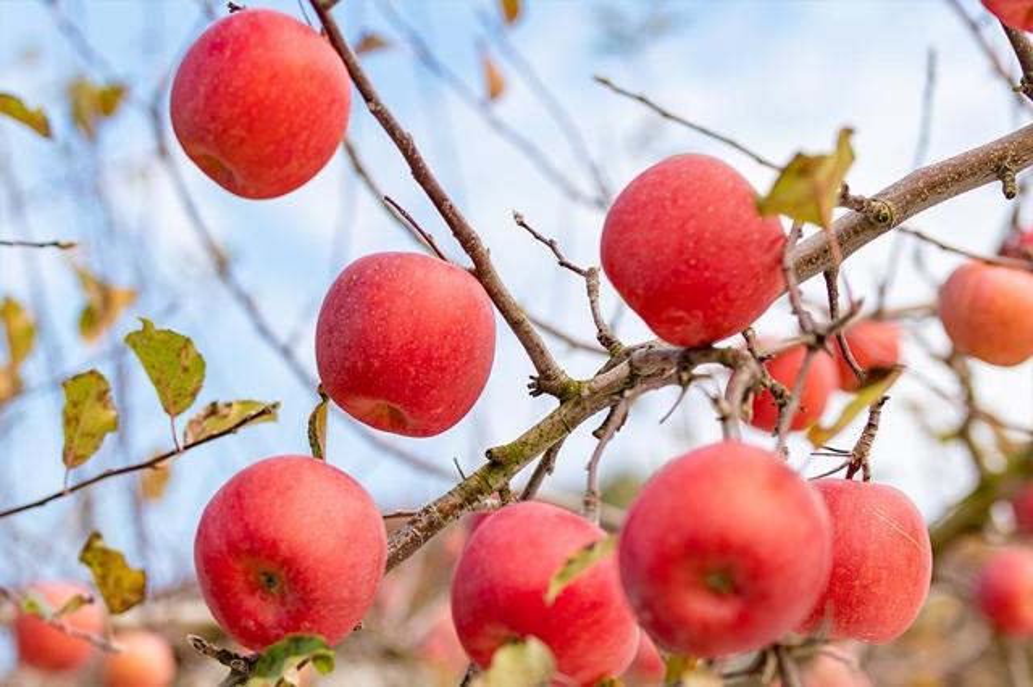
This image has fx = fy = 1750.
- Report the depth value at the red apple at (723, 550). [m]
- 0.607 metres
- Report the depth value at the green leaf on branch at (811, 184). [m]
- 0.674 metres
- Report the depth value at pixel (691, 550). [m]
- 0.609 metres
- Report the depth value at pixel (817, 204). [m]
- 0.685 metres
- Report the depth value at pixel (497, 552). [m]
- 0.685 metres
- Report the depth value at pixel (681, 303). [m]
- 0.705 metres
